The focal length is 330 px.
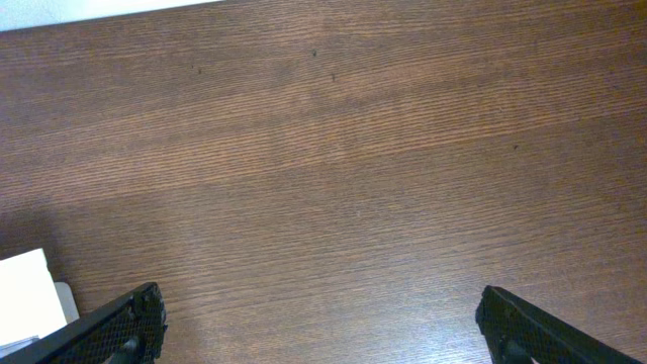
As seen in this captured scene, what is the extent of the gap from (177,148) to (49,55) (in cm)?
13.1

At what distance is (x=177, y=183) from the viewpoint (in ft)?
0.866

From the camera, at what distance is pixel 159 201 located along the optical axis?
0.862ft

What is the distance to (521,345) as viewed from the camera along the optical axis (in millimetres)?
76

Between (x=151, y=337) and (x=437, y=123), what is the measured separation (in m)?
0.249

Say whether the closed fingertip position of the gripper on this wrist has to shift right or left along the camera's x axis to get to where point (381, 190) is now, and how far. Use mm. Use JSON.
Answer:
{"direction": "right", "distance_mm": 50}

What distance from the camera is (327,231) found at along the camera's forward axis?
0.265m

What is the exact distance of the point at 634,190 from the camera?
0.272 metres

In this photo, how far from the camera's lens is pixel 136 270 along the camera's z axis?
26.0 cm

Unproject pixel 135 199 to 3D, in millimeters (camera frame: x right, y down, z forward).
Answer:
(-148, 15, 262)

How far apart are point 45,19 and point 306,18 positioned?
8.35 inches

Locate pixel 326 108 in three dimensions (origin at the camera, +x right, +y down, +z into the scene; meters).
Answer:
(0.004, -0.059, 0.270)

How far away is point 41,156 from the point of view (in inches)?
10.32

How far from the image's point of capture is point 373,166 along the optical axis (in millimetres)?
268

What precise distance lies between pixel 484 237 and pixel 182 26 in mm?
304

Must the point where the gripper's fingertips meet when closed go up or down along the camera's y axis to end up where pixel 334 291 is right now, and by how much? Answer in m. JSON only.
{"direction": "down", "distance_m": 0.054}

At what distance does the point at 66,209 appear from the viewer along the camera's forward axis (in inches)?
10.26

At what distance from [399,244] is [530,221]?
11.1cm

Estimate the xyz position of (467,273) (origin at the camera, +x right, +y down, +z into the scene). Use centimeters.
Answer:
(12.0, 7.6, 26.6)

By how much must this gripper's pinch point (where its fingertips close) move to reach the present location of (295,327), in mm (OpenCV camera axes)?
(-20, 82, 166)

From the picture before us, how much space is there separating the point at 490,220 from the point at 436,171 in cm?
6.1

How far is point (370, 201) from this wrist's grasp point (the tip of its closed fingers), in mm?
178
